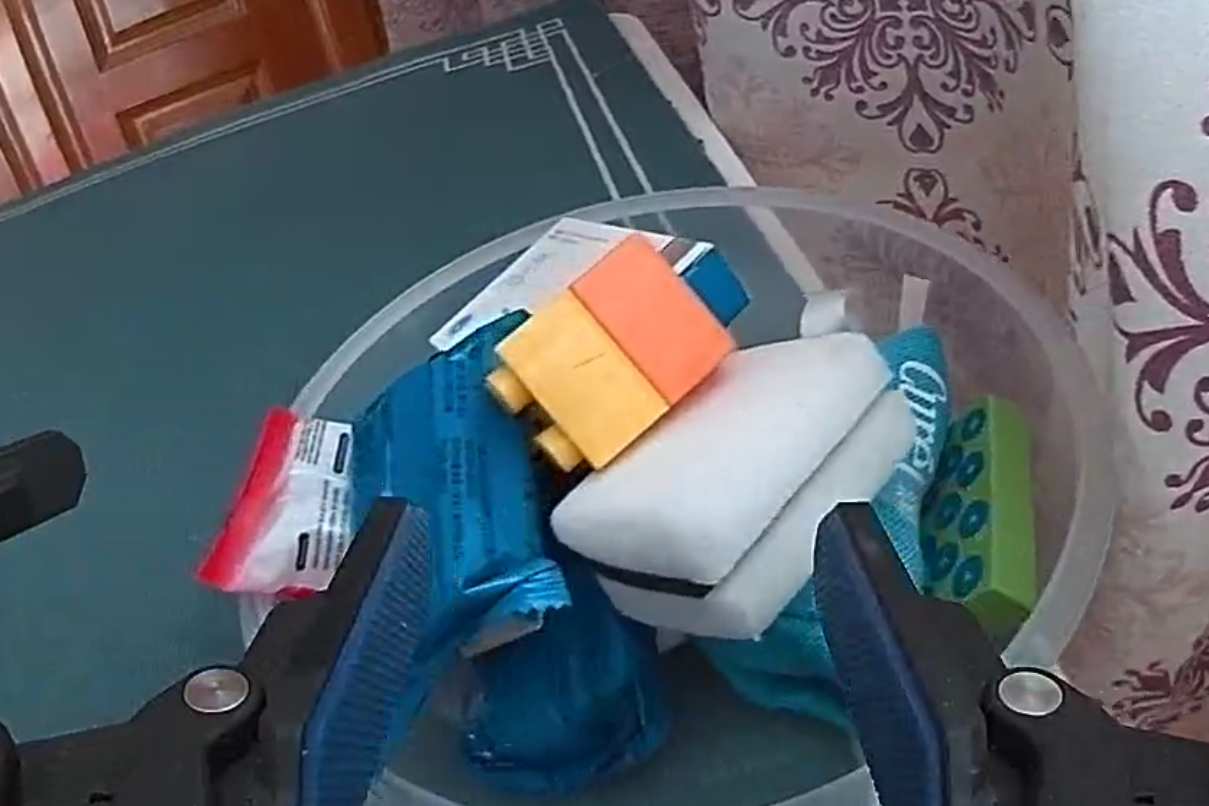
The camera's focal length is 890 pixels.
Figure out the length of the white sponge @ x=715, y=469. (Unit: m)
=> Approximately 0.064 m.
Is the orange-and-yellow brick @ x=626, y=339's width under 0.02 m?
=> Nope.
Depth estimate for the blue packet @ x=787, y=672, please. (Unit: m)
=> Approximately 0.173 m.
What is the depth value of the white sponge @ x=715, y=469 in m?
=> Approximately 0.151 m.
